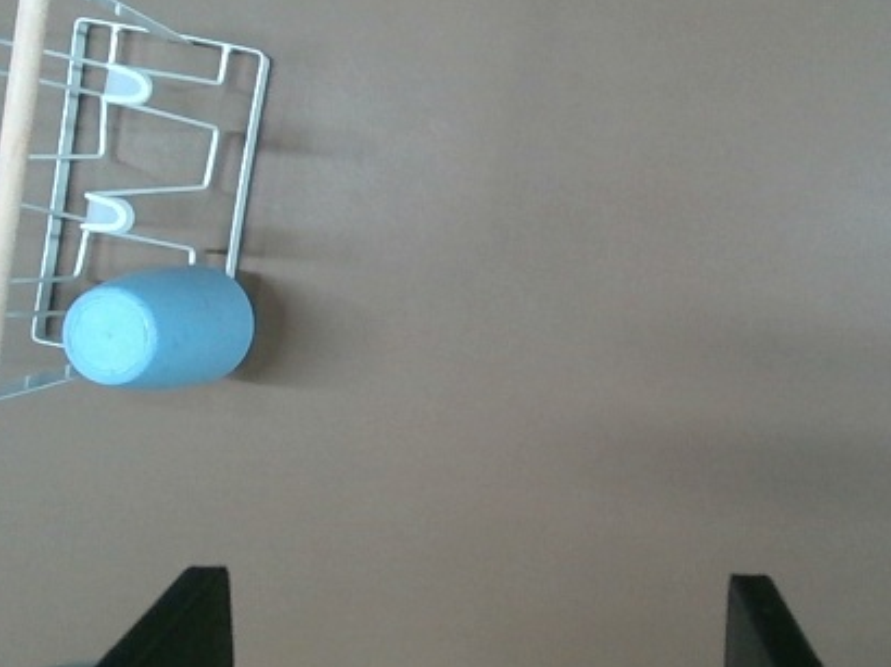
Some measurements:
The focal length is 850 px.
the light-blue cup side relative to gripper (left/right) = Left.
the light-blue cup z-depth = 45.1 cm.
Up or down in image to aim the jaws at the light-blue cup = Up.
